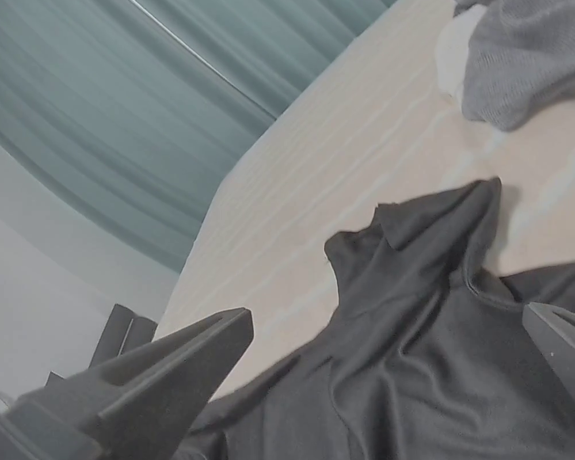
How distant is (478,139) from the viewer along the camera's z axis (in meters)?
0.201

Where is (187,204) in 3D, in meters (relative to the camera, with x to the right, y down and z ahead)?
(-0.667, -0.153, 2.024)

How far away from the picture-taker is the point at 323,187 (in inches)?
16.48

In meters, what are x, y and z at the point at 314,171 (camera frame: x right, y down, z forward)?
(0.042, -0.094, 0.480)

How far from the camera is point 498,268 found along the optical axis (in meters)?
0.146

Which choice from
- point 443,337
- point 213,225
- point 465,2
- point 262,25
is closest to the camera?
point 443,337

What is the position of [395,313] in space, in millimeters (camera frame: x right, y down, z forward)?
(64, 54, 177)

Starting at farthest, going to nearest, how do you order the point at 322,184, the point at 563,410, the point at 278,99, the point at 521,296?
the point at 278,99, the point at 322,184, the point at 521,296, the point at 563,410

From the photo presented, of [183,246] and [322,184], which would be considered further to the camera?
[183,246]

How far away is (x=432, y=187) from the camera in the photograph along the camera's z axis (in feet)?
0.743

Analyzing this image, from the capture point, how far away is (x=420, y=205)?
0.215 m

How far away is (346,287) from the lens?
25.0cm

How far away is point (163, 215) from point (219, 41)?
1275 millimetres

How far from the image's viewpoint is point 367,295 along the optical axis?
0.748 feet

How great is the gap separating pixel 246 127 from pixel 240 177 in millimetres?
578

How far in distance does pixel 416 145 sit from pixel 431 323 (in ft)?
0.601

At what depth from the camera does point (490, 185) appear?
0.153m

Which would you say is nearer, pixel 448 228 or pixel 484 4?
pixel 448 228

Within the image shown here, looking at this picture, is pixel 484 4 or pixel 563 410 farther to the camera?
pixel 484 4

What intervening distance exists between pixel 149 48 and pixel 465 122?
162.2 centimetres

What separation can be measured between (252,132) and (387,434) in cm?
157.0

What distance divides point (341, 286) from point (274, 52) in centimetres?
133.2

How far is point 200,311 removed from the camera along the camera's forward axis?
24.03 inches
